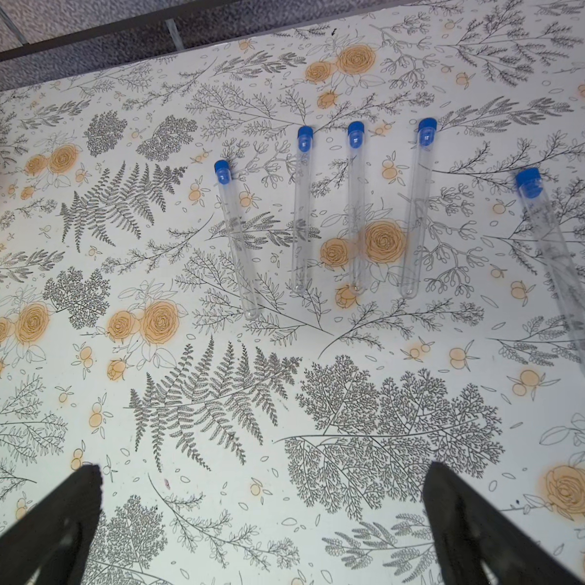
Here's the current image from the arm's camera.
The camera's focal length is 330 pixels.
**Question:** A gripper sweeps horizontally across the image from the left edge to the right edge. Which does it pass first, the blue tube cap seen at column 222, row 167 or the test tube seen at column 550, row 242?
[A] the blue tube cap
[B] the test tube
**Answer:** A

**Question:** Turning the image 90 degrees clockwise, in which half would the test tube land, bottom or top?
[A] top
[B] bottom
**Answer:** B

